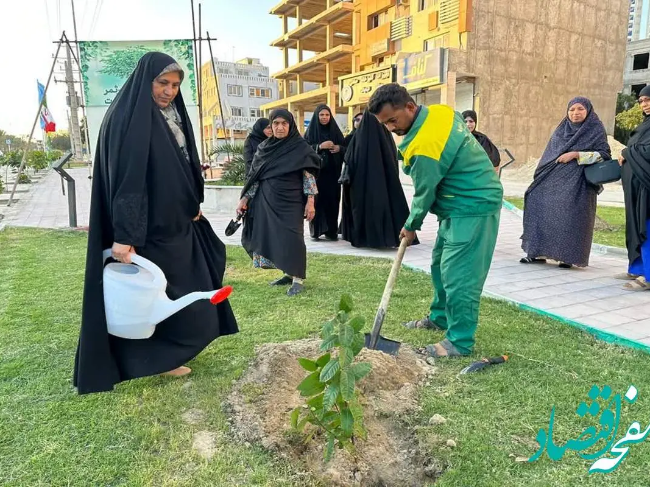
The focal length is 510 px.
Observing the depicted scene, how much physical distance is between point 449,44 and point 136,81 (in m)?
18.3

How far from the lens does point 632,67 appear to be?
27954 millimetres

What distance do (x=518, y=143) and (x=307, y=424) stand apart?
20.1 meters

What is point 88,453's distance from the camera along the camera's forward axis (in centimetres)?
205

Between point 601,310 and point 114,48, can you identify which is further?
point 114,48

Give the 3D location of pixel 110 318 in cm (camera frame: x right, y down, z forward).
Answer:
(-98, 34, 234)

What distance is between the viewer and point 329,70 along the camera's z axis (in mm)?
27921

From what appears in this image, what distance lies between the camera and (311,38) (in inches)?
1235

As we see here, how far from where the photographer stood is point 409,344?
3116 millimetres

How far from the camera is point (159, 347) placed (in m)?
2.52

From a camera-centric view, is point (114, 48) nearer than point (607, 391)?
No

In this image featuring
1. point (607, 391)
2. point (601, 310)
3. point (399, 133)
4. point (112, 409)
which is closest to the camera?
point (607, 391)

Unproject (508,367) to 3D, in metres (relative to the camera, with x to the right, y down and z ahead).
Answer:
(0.99, 0.67, 2.76)

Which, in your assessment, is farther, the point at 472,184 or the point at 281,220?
the point at 281,220

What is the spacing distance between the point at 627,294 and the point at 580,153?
1.37 meters

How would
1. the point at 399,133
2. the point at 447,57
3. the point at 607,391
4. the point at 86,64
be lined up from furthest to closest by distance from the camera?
the point at 447,57
the point at 86,64
the point at 399,133
the point at 607,391

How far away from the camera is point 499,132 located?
762 inches

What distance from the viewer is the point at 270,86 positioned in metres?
53.9

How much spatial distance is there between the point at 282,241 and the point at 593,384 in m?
2.49

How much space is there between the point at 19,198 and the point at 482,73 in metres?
15.6

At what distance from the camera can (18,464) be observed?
6.51ft

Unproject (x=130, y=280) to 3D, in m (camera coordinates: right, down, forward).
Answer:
(-0.86, 0.17, 2.27)

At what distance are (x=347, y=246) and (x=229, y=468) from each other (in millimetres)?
4642
